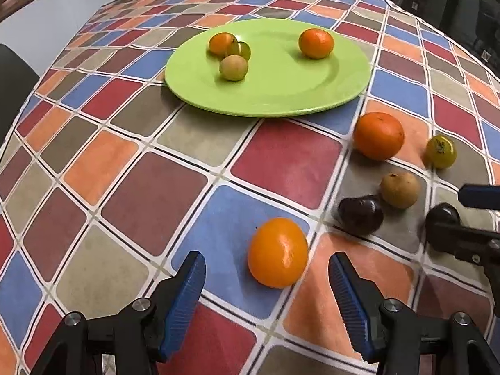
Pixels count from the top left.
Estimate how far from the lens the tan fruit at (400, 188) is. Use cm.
About 14.6 cm.
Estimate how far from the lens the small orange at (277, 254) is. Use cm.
About 12.2 cm.
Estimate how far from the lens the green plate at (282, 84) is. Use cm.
About 22.9 cm.
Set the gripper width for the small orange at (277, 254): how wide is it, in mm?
About 31 mm.
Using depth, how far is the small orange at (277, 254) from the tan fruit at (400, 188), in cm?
About 9.0 cm.
